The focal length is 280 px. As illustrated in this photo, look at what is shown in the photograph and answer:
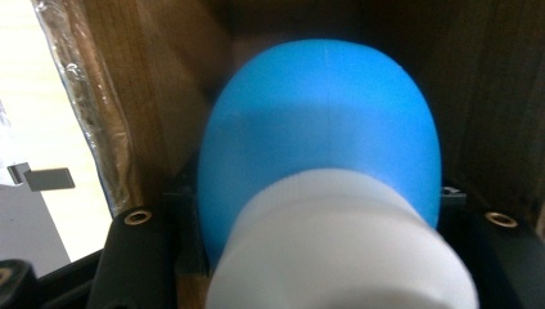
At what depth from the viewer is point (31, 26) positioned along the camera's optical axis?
21.8 cm

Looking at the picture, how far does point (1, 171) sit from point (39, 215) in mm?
808

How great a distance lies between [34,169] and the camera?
0.27 meters

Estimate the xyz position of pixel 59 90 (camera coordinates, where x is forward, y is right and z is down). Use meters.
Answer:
(0.237, -0.182, -0.055)

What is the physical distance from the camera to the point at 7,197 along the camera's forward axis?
0.92 meters

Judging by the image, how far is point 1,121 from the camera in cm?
25.7

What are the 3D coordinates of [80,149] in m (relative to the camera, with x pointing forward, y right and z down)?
(0.257, -0.179, -0.005)

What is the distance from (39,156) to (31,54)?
9.4 cm

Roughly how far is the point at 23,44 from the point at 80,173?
0.381ft

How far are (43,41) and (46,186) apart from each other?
0.453 feet

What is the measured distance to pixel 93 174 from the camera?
0.27 m

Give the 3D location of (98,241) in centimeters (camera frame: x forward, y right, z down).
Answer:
(29.7, -18.7, 9.3)

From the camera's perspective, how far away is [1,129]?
269mm

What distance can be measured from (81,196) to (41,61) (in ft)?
0.42

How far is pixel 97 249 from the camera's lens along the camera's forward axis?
0.987 ft

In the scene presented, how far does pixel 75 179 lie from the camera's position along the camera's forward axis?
271mm

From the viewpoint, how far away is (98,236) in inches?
11.60
